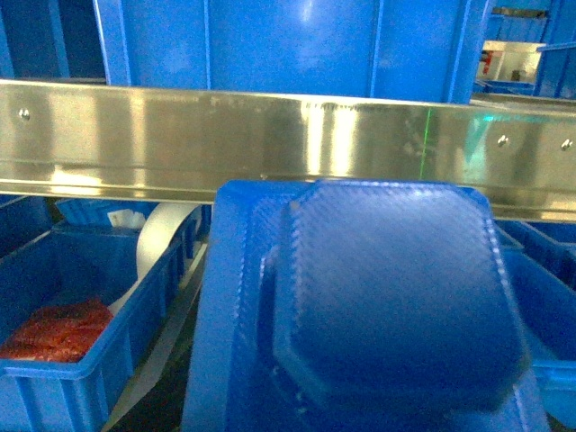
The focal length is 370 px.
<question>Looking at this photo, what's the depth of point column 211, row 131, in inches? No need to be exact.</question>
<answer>roughly 11 inches</answer>
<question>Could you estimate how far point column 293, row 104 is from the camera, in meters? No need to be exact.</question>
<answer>roughly 0.28 meters</answer>
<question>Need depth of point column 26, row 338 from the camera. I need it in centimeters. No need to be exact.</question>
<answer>roughly 75 centimeters</answer>
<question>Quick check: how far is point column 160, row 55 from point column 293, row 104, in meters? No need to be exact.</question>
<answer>roughly 0.12 meters</answer>
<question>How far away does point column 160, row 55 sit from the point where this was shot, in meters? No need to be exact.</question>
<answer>roughly 0.29 meters</answer>
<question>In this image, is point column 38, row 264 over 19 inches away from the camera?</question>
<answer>yes</answer>
